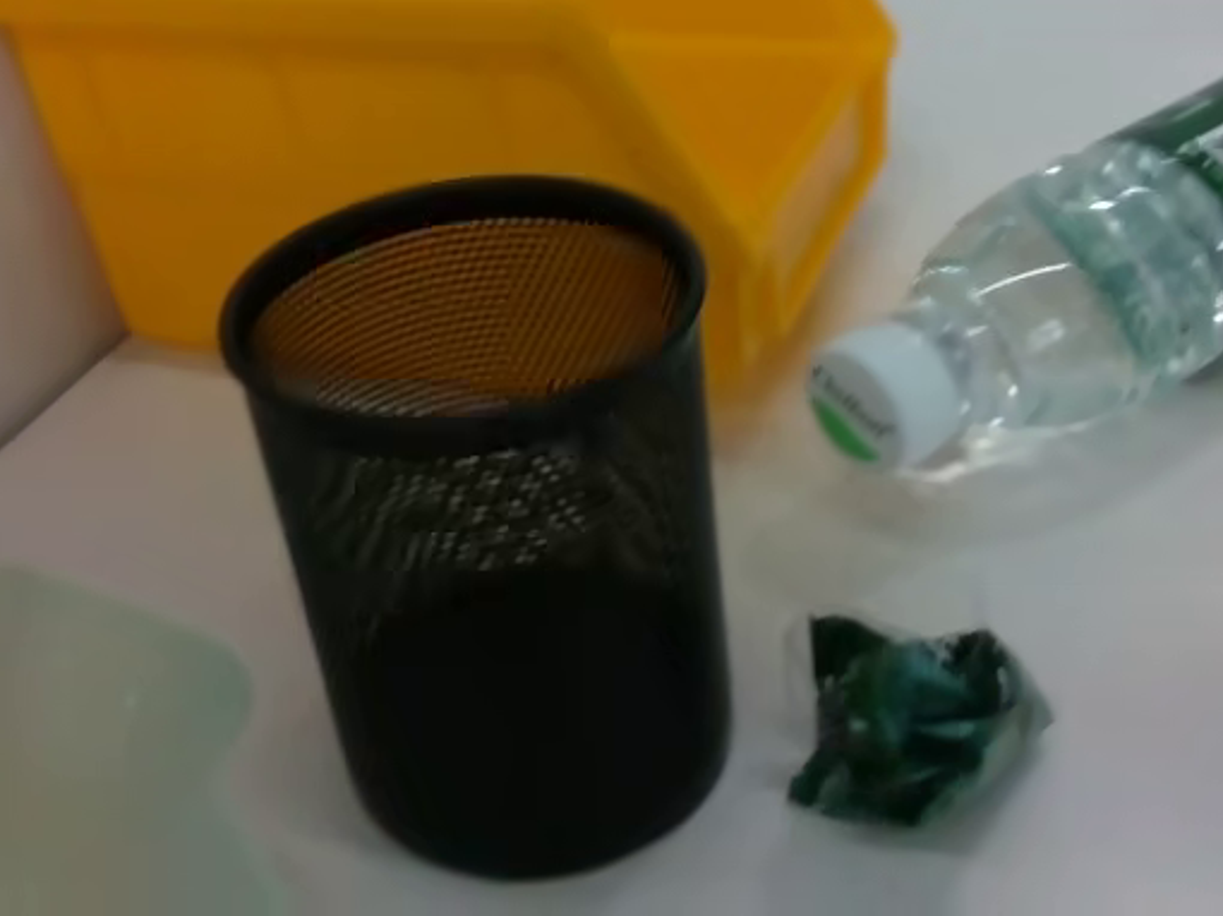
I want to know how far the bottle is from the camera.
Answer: Approx. 32.9 cm.
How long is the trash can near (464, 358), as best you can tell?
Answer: Approx. 12.8 cm.
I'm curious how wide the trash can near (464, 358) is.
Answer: Approx. 7.4 cm.
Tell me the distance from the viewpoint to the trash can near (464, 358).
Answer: Approx. 29.1 cm.
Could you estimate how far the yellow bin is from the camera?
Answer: Approx. 35.1 cm.
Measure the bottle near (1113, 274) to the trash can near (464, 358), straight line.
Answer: Approx. 15.1 cm.
